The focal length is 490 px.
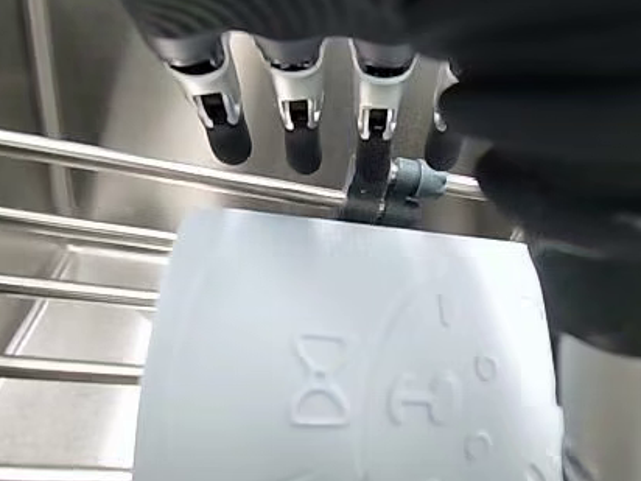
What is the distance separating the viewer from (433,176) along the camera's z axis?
13.3 centimetres

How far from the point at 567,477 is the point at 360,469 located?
0.113ft

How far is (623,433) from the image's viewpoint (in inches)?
2.36

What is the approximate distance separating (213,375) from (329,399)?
0.067ft

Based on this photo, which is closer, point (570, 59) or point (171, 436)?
point (570, 59)

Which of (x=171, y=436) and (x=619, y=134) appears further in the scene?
(x=171, y=436)

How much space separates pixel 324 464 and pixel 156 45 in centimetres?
8.4

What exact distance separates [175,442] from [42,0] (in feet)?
0.893

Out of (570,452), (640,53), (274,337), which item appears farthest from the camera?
(274,337)

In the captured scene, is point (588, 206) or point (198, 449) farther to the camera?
point (198, 449)

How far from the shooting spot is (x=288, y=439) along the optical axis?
0.084m

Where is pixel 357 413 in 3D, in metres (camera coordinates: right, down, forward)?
(0.007, 0.031, 0.086)

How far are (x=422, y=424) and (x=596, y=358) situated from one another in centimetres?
3.8

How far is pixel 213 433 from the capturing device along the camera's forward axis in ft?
0.276

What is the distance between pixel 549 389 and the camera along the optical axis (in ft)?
0.286

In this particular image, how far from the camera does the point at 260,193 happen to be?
178 millimetres

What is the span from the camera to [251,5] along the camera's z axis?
0.077 m

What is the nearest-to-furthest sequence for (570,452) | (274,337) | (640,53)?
(640,53) → (570,452) → (274,337)

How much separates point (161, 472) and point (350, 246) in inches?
2.13

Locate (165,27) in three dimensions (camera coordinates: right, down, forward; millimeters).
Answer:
(-26, -36, 89)

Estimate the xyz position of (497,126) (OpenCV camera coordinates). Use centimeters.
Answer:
(2.1, -1.3, 5.6)

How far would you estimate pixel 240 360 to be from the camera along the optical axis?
0.286ft

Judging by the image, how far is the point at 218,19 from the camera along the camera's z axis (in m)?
0.084
